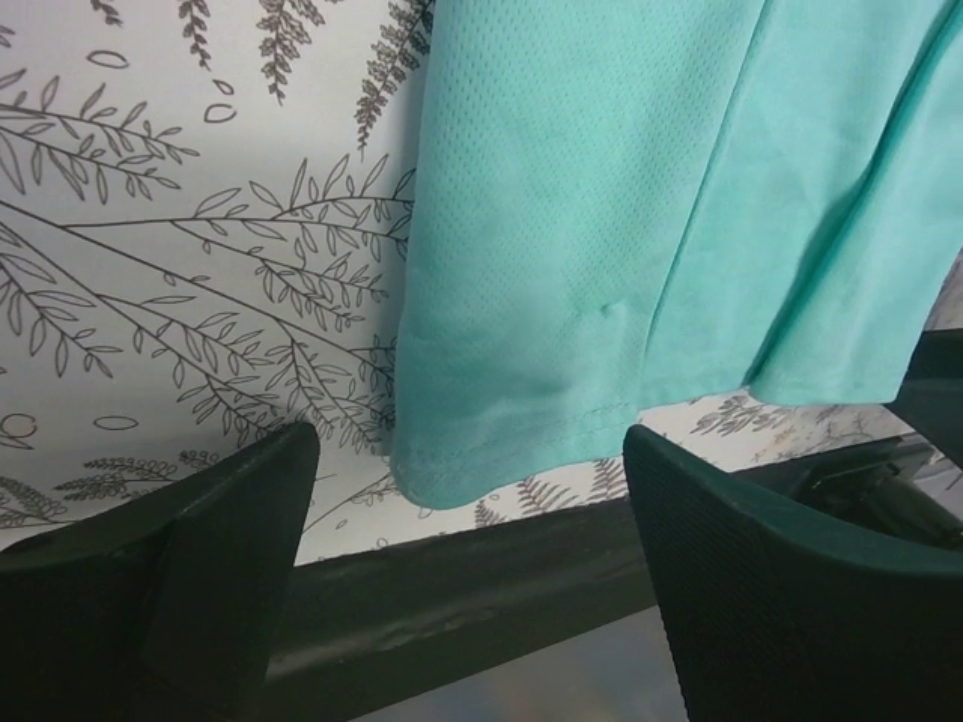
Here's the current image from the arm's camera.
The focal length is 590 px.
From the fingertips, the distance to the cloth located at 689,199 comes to 8cm.
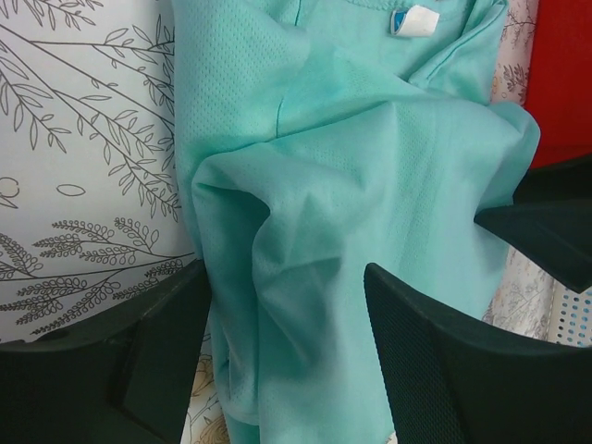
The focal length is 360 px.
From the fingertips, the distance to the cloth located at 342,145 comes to 6cm.
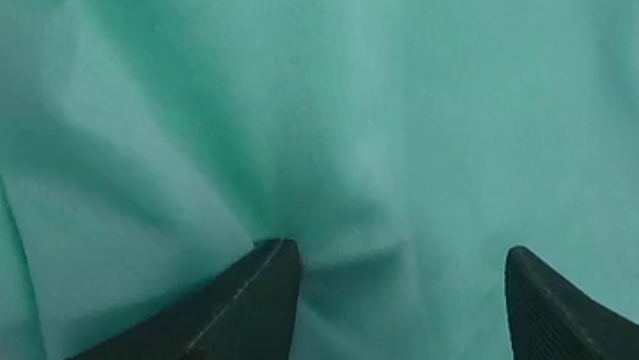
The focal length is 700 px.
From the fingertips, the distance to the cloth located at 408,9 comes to 6cm.
